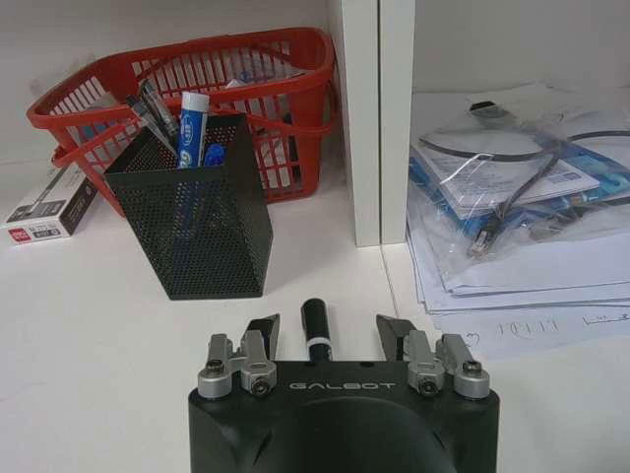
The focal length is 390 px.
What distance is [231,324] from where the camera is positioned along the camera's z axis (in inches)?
10.33

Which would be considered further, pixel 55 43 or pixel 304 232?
pixel 55 43

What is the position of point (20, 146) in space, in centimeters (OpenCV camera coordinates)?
(-37.5, -12.1, 49.2)

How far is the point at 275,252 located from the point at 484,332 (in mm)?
163

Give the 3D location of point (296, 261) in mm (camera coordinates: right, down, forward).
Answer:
(-11, 17, 301)

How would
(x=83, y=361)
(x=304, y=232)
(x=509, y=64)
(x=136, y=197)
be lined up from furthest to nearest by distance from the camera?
1. (x=509, y=64)
2. (x=304, y=232)
3. (x=83, y=361)
4. (x=136, y=197)

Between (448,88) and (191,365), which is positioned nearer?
(191,365)

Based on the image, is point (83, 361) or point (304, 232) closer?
point (83, 361)

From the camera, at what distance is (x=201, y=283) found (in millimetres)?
271

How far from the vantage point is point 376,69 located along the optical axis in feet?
0.712

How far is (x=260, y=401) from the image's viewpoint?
0.376 ft

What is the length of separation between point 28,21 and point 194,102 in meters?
0.308

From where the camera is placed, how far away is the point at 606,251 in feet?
0.841

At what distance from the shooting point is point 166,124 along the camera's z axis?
0.840 feet

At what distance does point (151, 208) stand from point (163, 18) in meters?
0.280

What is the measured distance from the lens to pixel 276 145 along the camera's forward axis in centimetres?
31.4

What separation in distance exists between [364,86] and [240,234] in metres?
0.115

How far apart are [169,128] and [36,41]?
28.8 cm

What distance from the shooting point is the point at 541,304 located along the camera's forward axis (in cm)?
23.7

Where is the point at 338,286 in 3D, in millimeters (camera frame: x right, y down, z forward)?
(20, 33, 277)

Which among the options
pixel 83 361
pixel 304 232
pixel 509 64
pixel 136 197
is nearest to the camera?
pixel 136 197

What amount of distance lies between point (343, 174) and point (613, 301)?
0.238m

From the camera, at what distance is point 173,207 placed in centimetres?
22.8
